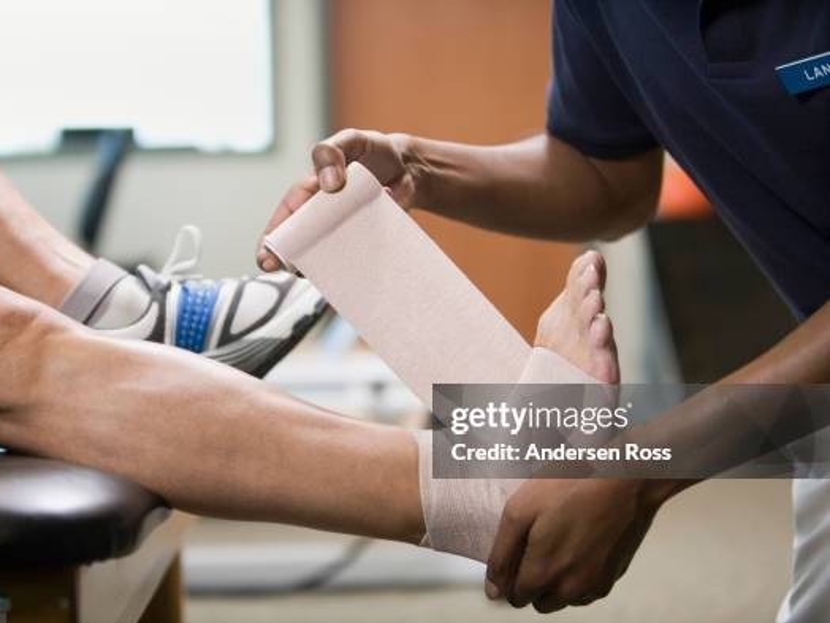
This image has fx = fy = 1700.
Q1. If you measured straight from the spot at x=7, y=324 to the wrapped bandage near x=417, y=328 with a ruler, what would you get? Measure in meters. Round it. Number only.
A1. 0.3

Q2. How far away does the spot at x=7, y=324 sit from the point where this was shot? Measure in meters. Round it. Number only.
A2. 1.4

Q3. Say the depth of the wrapped bandage. Measure in meters. Round it. Number only.
A3. 1.5

Q4. What's the range from the camera to the spot at x=577, y=321? Measure in meters. Round it. Number only.
A4. 1.4

Q5. how far apart the spot at x=525, y=447 and the spot at x=797, y=135
Measure in meters. Round it. Number only.
A5. 0.4

Q6. what depth is the spot at x=797, y=135 at
Measure in meters. Round it. Number only.
A6. 1.5

Q7. i need the depth for the spot at x=525, y=447
Measure in meters. Round it. Number only.
A7. 1.4

